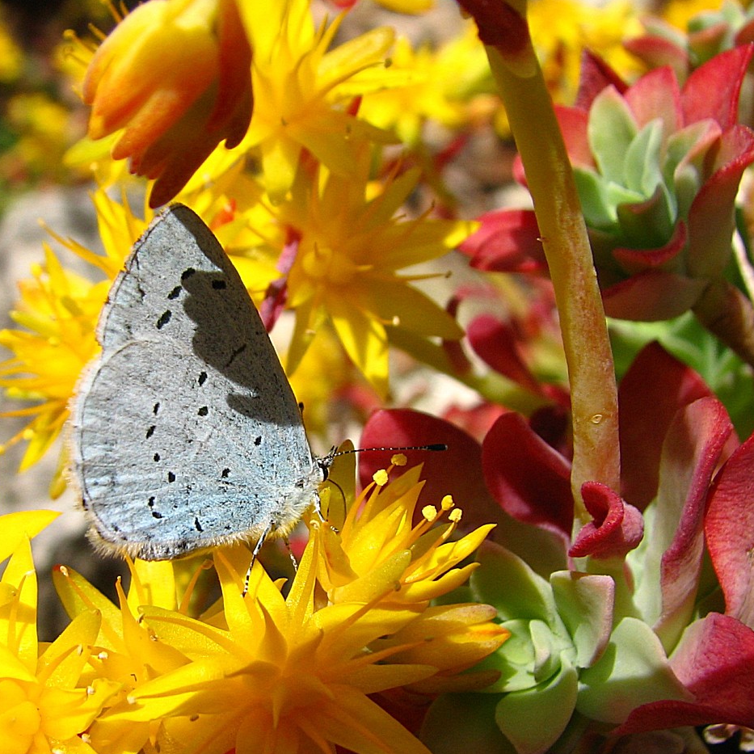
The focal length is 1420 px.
Straight-line distance, the green flower stem located at (565, 270) to the succulent rosette located at (599, 601): two centimetres.
